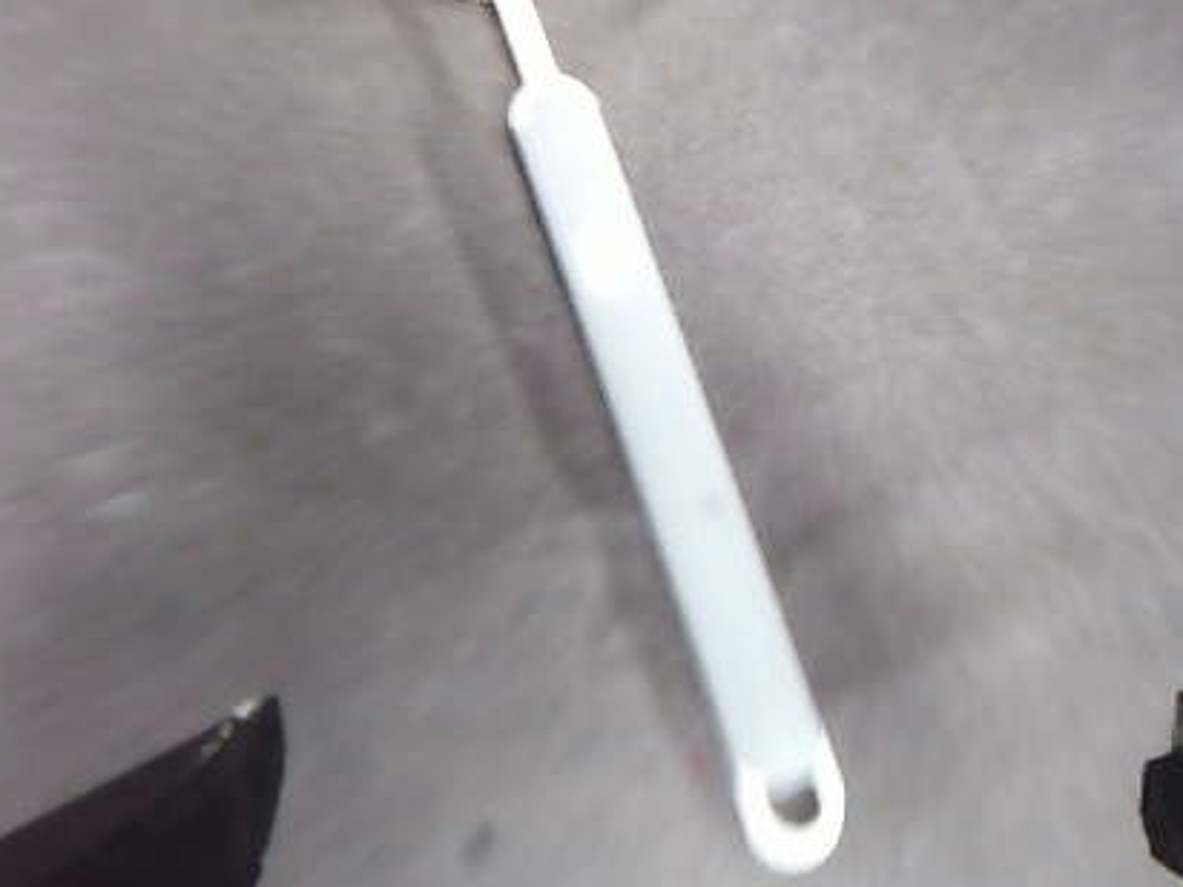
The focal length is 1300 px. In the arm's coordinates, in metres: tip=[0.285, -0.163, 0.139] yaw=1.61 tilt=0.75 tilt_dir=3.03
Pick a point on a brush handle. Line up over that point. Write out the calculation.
Brush handle: at (664, 437)
Spot straight below the gripper: (641, 861)
Gap right in the picture: about 0.002 m
Gap up in the picture: about 0.081 m
Picture right, in the arm's axes = (cos(yaw), sin(yaw)) = (cos(1.61), sin(1.61)) = (-0.039, 0.999)
Picture up, in the arm's axes = (-sin(yaw), cos(yaw)) = (-0.999, -0.039)
Move = gap right * picture right + gap up * picture up = 0.002 * (-0.039, 0.999) + 0.081 * (-0.999, -0.039) = (-0.081, -0.001) m
Goal = tip + move = (0.285, -0.163) + (-0.081, -0.001) = (0.204, -0.164) m
Distance to move = sqrt((-0.081)^2 + (-0.001)^2) = 0.081 m
Lined up already (within 0.02 m)? 0.081 >= 0.02, so no
